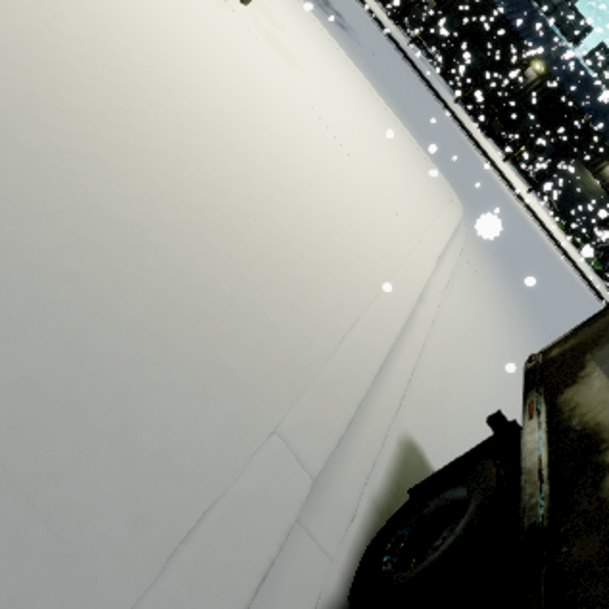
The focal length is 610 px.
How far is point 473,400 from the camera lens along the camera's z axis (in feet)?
21.9

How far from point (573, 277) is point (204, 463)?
79.6 ft

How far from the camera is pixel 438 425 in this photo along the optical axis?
5622 mm

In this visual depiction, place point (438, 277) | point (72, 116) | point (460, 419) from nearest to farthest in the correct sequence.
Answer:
point (72, 116), point (460, 419), point (438, 277)

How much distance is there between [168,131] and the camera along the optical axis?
14.4 ft

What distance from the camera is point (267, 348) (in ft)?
12.3

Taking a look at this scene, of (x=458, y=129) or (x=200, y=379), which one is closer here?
(x=200, y=379)

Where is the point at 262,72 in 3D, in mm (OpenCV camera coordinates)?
(-495, -2757, 7037)

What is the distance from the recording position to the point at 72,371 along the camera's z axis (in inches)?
103

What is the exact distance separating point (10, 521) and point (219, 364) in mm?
1330

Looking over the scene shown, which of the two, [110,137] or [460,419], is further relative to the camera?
[460,419]

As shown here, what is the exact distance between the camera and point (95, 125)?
3.71 metres

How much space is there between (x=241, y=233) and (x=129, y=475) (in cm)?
210

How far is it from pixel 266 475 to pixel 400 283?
11.4 ft

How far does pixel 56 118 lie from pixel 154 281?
1.10 m

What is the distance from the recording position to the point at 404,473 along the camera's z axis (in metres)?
4.68

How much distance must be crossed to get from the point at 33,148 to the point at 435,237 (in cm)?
624

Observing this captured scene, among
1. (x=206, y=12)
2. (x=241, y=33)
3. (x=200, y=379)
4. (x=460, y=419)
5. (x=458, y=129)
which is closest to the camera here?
(x=200, y=379)

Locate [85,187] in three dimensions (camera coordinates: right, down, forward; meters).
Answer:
(-1.14, -0.64, 3.34)

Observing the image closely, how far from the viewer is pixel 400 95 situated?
58.1 ft

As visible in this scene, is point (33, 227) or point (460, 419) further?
point (460, 419)

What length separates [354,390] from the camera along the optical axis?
13.5 ft

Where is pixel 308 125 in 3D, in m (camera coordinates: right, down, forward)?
(0.05, -2.15, 7.16)
